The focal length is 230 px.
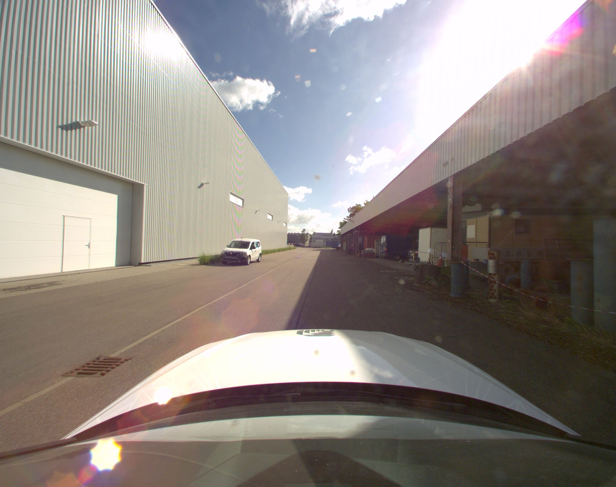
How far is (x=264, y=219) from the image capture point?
123ft

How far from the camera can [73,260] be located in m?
9.72

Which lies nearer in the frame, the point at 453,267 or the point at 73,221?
the point at 453,267

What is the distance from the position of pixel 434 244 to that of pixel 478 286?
438cm

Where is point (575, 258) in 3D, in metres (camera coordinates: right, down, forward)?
(5.16, 0.31, 4.51)

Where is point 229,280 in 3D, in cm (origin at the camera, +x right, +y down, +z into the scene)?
(-344, 158, 963)

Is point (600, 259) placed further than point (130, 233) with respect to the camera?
No

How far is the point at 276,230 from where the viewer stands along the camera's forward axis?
4704cm

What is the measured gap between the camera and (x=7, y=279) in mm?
7647

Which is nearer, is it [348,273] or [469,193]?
[348,273]

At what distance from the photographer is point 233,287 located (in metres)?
8.34

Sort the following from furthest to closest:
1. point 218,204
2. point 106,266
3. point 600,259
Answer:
1. point 218,204
2. point 106,266
3. point 600,259

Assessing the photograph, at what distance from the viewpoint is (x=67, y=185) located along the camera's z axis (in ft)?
30.9

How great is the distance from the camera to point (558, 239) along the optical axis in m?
6.58

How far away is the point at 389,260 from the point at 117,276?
18.6m

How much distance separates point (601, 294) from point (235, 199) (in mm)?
26416

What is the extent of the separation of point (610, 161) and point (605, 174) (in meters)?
2.01

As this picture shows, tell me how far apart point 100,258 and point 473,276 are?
15.7 m

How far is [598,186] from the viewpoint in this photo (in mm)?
12227

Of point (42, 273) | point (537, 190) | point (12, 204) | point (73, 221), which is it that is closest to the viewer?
point (12, 204)

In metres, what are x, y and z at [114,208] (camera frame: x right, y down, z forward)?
(-9.89, -1.66, 11.52)

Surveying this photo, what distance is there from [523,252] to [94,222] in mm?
16597

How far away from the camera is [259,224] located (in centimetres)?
3508
